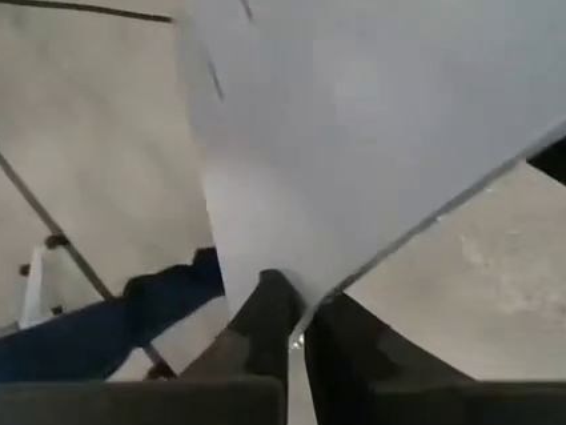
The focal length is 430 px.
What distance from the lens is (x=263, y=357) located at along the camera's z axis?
0.210 ft

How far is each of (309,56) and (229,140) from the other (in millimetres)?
41

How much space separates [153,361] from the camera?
1477mm

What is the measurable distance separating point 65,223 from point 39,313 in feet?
1.646

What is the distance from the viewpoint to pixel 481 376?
3.009ft

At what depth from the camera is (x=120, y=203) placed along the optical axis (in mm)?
1483

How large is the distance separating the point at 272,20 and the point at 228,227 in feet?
0.205

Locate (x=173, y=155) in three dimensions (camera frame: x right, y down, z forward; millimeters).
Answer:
(-330, -172, 1279)

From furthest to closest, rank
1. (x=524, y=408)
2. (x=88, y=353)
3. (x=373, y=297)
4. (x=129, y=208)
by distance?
(x=129, y=208) → (x=373, y=297) → (x=88, y=353) → (x=524, y=408)

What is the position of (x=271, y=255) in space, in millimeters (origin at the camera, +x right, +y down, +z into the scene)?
(-3, 11, 115)

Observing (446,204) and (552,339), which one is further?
(552,339)

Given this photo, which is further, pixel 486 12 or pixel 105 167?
pixel 105 167

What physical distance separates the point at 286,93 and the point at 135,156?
137.5 centimetres

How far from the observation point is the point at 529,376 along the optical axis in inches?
34.13

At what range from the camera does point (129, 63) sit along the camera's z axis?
1330 mm

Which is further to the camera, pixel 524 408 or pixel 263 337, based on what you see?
pixel 263 337

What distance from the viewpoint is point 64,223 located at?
1753 mm

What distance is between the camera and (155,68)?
4.172 ft

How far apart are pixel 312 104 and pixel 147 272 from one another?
4.768 feet

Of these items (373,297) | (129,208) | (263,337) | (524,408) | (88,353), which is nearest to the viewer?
(524,408)

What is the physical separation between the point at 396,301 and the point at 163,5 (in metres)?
1.009

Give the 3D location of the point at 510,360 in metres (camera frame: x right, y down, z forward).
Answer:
(0.451, 0.295, 0.880)

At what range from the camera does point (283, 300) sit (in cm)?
8.8
